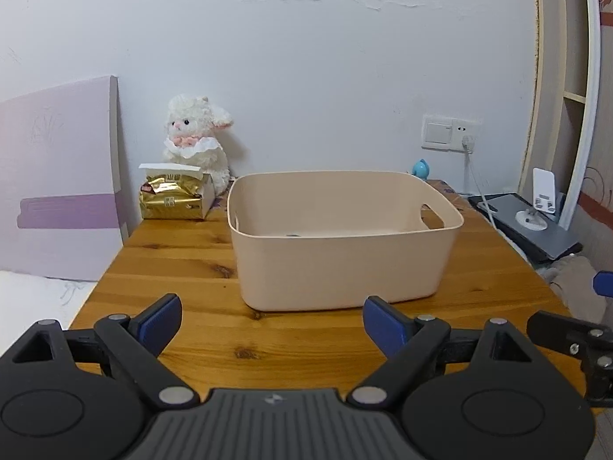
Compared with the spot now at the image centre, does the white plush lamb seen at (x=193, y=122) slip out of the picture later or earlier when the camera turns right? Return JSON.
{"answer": "earlier"}
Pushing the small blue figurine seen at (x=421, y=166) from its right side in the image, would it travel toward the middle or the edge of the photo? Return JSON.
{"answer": "the middle"}
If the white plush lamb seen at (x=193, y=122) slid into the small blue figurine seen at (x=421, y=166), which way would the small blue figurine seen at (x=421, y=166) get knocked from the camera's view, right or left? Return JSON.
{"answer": "right"}
